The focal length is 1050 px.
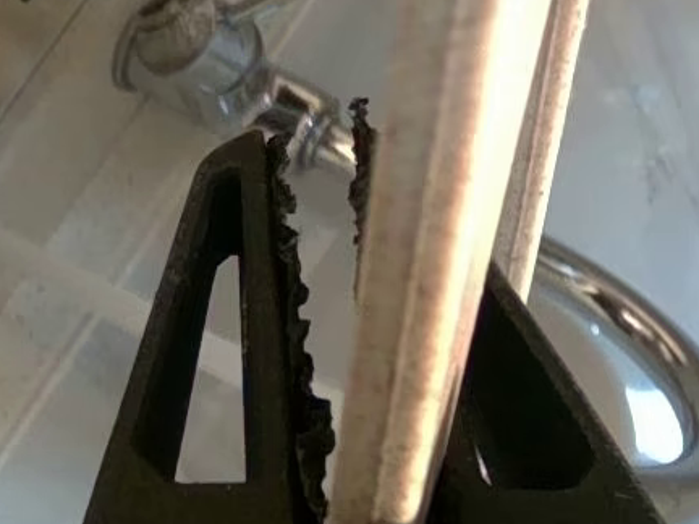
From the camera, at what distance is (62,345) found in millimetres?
540

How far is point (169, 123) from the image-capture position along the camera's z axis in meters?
0.551

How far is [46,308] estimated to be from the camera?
21.19 inches

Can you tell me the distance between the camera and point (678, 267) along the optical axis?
1.781ft

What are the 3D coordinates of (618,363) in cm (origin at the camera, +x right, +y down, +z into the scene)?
(11.6, 4.4, 48.1)

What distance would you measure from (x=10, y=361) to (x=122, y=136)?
13.3 centimetres

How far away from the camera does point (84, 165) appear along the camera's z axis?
531 mm

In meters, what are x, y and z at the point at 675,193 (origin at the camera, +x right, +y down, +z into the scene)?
(0.162, -0.036, 0.553)

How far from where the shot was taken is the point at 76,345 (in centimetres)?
54.1

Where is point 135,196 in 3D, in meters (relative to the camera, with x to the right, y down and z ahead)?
(-0.118, -0.036, 0.550)

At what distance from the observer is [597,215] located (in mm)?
551

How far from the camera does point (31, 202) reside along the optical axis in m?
0.504

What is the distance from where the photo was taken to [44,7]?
486mm
